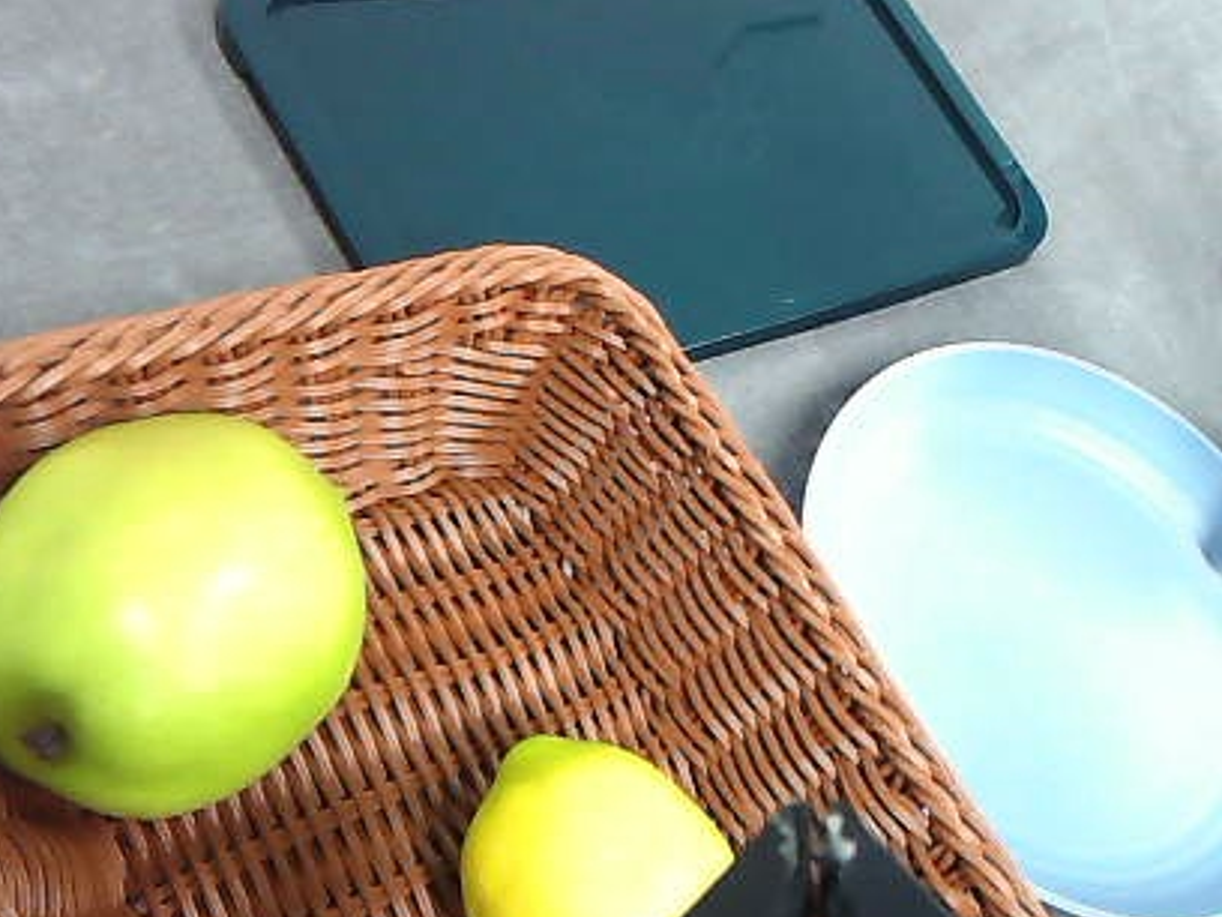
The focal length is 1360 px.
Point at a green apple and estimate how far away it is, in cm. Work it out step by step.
Position in the image: (154, 612)
Edges: (20, 476), (292, 747)
Size in pixels = sqrt((292 - 20)^2 + (747 - 476)^2) = 384 px
Physical size: about 7.2 cm
Distance from the camera = focal length * physical size / size in pixels = 1360 * 7.2 / 384 = 25.5 cm
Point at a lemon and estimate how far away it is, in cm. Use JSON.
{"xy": [576, 876], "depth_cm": 27.3}
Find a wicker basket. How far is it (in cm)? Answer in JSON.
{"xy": [708, 576], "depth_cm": 34.9}
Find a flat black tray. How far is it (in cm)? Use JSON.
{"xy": [630, 124], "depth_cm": 46.9}
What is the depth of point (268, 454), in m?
0.276
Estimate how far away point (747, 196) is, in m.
0.476
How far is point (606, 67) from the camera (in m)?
0.477
